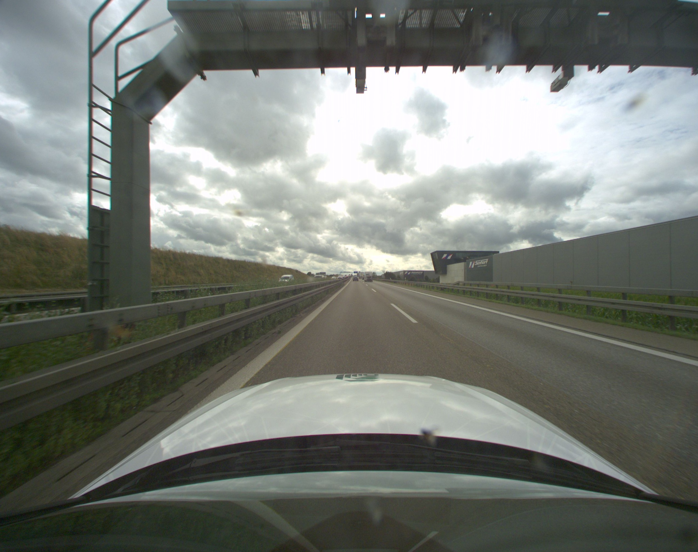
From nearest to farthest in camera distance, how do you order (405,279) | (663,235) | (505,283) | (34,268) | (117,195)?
(117,195)
(505,283)
(34,268)
(405,279)
(663,235)

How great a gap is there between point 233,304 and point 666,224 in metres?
76.7

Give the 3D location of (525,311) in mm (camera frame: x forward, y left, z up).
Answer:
(11361, -7460, -1572)

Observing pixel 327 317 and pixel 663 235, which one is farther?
pixel 663 235

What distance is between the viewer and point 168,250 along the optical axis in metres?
40.7

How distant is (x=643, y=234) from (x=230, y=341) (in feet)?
261

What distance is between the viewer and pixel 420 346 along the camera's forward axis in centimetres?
563

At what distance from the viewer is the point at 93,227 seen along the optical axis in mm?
4207

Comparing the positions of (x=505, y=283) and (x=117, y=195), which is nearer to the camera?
(x=117, y=195)

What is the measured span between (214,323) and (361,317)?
19.5 feet

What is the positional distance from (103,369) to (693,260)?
248 ft

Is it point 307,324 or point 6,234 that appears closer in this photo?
point 307,324

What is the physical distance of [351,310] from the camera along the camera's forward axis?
11816 mm

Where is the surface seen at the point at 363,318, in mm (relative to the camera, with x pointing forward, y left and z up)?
(9557, -337, -1579)

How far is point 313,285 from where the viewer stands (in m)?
16.3

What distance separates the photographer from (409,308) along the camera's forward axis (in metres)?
12.5

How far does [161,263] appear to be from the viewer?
35509mm

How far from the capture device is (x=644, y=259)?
53698mm

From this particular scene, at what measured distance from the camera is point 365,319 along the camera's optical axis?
30.7 feet

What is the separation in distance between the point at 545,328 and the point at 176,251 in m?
49.2

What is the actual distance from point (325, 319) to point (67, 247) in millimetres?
30915

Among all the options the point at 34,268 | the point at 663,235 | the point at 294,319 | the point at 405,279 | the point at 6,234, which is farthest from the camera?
the point at 663,235

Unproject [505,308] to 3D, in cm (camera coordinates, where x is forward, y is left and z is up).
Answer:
(1230, -716, -156)
